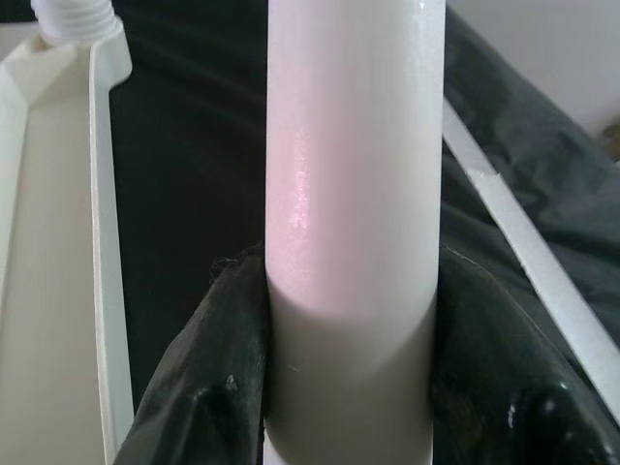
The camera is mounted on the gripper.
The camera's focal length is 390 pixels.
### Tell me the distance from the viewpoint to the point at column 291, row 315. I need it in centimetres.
7.0 cm

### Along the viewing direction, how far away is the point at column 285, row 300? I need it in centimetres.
7.1 cm

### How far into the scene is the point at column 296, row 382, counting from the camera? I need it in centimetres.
7.1 cm

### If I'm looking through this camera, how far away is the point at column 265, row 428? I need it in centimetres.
7.8 cm

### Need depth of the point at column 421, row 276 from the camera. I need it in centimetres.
6.9 cm

